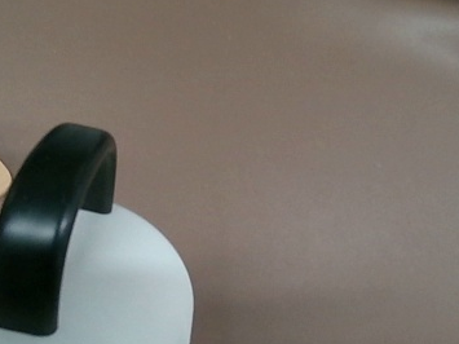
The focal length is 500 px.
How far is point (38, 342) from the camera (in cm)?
11.4
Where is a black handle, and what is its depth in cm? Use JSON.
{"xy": [49, 225], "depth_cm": 10.9}
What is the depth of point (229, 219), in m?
0.497
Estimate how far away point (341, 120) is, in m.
0.548
